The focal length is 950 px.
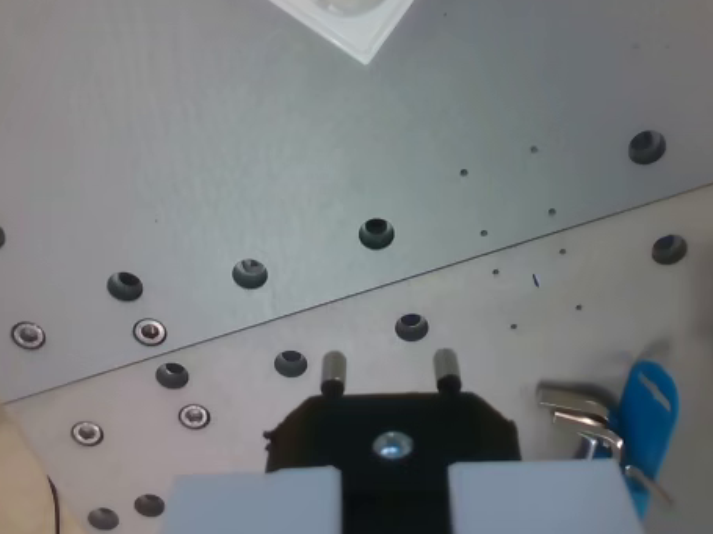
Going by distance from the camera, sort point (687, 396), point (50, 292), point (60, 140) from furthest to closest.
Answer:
1. point (687, 396)
2. point (50, 292)
3. point (60, 140)

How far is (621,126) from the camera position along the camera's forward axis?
46.5 centimetres

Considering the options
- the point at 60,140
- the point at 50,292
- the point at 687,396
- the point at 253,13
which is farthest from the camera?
the point at 687,396

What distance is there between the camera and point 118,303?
518 millimetres

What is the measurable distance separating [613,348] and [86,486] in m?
0.32

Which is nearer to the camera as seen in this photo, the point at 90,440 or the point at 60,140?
the point at 60,140

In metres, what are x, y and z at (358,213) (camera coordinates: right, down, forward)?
(0.000, -0.027, 0.491)

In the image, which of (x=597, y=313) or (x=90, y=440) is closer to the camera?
(x=597, y=313)

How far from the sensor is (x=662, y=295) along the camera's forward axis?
1.690 feet

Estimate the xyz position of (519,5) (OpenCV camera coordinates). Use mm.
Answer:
(73, -118, 435)

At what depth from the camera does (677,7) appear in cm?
43.6

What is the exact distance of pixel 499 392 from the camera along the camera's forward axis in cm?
54.8

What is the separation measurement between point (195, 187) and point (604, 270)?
21.5cm

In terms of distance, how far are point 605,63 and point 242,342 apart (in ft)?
0.78

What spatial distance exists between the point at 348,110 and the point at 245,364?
0.525 feet

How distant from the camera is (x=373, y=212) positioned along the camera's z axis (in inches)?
19.31

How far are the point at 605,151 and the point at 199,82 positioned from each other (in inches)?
7.80

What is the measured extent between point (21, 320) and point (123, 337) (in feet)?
0.17

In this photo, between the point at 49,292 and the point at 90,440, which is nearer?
the point at 49,292

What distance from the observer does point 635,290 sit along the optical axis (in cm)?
51.4

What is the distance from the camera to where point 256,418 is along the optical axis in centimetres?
55.8

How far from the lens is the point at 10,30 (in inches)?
17.52

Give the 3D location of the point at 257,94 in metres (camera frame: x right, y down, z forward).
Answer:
(-0.047, -0.082, 0.459)
